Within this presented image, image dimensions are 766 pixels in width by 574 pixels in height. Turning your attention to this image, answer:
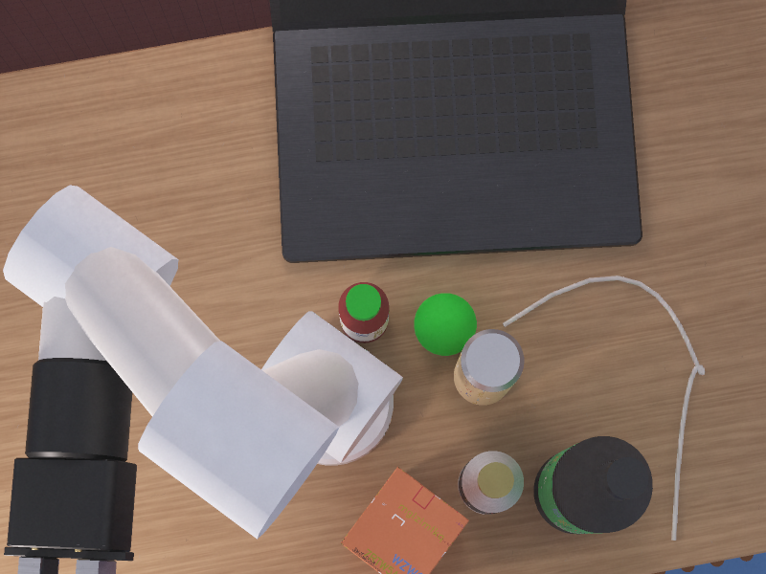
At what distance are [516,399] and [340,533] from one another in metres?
0.201

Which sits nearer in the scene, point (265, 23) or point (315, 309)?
point (315, 309)

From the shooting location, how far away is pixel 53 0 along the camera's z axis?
1943 mm

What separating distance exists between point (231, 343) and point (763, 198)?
1.687 feet

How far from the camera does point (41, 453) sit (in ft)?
3.556

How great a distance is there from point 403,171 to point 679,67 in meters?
0.282

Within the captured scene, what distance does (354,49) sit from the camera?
147.5 centimetres

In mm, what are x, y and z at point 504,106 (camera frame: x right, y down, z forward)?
(113, -169, 1467)

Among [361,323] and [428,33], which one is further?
[428,33]

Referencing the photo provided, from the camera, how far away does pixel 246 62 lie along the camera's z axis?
58.52 inches

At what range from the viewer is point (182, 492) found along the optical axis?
1421mm

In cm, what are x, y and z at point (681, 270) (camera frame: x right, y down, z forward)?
(27.7, -1.6, 145.5)

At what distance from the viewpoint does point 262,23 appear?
7.104ft

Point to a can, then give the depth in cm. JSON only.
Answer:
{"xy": [488, 366], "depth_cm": 130.6}

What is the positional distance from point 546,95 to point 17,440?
0.583 metres

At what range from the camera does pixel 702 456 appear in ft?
4.684

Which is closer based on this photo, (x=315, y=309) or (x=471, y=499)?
(x=471, y=499)

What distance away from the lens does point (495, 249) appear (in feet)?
4.745

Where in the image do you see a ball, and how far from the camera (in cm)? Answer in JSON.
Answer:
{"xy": [444, 323], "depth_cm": 138.9}
